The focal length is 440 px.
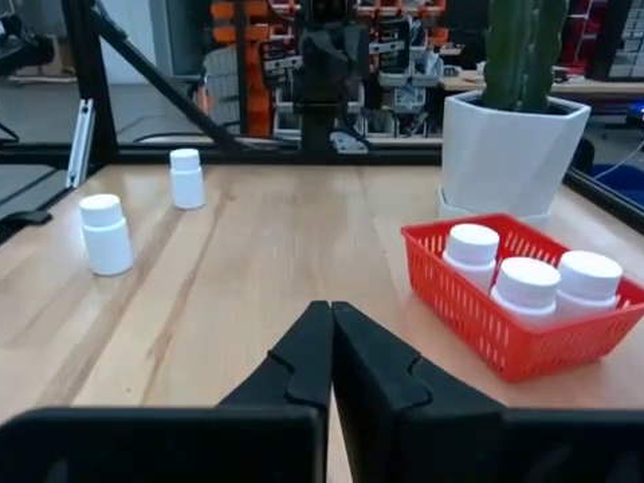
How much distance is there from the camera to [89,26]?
2.029 feet

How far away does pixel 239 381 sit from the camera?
294mm

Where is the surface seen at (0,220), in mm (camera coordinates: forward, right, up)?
(491, -392, 25)

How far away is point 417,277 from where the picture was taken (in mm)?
383

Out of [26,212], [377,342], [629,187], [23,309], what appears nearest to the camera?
[377,342]

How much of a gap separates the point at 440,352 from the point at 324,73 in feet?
1.10

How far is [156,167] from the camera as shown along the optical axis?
2.320 ft

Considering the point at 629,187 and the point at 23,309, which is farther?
the point at 629,187

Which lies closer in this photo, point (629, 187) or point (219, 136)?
point (219, 136)

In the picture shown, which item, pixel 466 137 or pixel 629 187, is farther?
pixel 629 187

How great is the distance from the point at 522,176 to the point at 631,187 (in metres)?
2.66

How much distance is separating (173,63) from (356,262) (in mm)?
4884

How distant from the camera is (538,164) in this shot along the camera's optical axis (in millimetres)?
459

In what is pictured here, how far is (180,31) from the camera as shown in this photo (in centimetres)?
452.6

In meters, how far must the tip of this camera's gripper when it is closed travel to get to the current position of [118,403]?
0.23

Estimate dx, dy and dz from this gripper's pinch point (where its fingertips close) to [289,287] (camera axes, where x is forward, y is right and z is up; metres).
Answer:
(0.291, -0.033, -0.024)

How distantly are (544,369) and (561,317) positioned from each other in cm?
3.8

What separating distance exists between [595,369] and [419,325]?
4.87 inches

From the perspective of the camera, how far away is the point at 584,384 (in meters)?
0.31

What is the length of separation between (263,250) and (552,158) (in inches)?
12.21

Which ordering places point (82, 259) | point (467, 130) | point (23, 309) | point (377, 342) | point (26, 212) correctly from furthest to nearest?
point (26, 212), point (467, 130), point (82, 259), point (23, 309), point (377, 342)

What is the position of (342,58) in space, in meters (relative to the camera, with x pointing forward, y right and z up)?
(0.468, 0.021, 0.196)

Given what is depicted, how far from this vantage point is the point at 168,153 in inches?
28.11

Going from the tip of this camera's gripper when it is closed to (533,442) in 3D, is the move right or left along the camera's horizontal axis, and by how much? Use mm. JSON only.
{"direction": "right", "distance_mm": 16}

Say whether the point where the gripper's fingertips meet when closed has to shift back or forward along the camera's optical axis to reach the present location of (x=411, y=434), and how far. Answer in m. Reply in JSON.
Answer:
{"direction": "back", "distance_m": 0.055}

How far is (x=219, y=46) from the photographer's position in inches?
105.72

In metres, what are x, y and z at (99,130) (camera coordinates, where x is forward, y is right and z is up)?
(0.685, -0.368, 0.183)
